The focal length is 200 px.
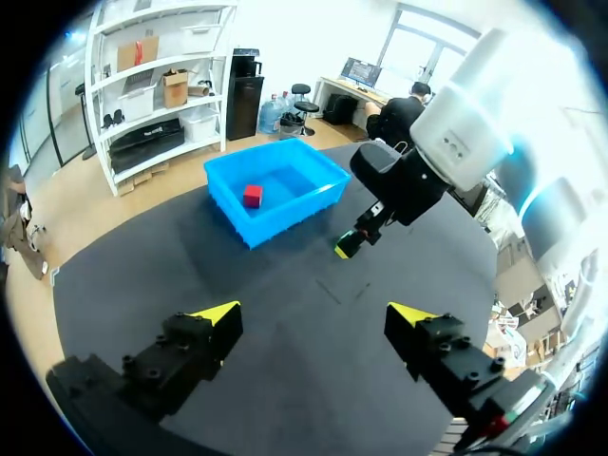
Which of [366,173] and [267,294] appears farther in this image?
[267,294]

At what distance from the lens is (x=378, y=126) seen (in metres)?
1.656

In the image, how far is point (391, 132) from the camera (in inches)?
63.70

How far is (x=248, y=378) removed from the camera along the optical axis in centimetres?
18.3

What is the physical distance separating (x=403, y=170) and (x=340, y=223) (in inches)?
8.15

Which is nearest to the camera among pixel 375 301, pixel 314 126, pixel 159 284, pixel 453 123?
pixel 453 123

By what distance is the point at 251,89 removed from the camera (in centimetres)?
145.6

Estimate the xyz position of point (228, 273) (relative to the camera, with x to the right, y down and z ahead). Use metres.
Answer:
(-0.123, 0.059, 0.269)

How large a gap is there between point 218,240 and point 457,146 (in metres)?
0.337

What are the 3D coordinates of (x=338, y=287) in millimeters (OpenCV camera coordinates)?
(39, 85, 299)

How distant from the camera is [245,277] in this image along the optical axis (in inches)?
10.71

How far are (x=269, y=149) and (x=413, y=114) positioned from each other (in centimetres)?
169.2

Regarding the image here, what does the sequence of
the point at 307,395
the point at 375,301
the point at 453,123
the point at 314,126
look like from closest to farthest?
the point at 453,123 < the point at 307,395 < the point at 375,301 < the point at 314,126

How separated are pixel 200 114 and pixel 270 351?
1.916 meters

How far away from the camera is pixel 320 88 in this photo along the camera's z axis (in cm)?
223.9

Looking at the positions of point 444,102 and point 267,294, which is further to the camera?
point 267,294

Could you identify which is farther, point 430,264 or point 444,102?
point 430,264

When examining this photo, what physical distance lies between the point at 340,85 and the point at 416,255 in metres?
2.539

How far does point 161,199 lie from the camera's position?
3.719 feet

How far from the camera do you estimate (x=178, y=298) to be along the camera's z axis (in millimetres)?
221

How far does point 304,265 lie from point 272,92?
227.5cm

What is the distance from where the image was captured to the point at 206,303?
9.13 inches

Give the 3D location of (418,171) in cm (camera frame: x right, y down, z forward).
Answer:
(10.9, -6.3, 17.9)
